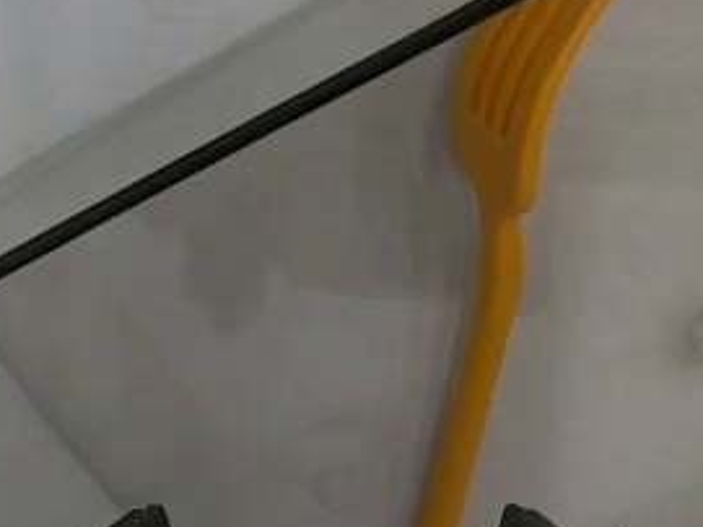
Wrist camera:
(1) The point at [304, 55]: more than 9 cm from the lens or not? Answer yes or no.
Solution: yes
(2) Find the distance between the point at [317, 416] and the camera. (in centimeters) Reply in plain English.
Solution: Seen from the camera, the point at [317, 416] lies at a depth of 18.0 cm.
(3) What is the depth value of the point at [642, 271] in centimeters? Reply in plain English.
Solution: Relative to the camera, the point at [642, 271] sits at a depth of 16.9 cm.
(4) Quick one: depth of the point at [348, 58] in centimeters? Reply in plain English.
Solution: The z-distance from the camera to the point at [348, 58] is 15.5 cm.
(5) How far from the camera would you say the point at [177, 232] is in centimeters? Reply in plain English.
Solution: The camera sees the point at [177, 232] at a depth of 16.6 cm.
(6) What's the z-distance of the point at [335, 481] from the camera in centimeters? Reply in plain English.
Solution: In camera coordinates, the point at [335, 481] has a depth of 18.5 cm.
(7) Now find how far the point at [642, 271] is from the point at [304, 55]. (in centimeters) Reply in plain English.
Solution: The distance from the point at [304, 55] to the point at [642, 271] is 6.4 cm.
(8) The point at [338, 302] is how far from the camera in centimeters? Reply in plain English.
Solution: From where the picture was taken, the point at [338, 302] is about 17.1 cm away.
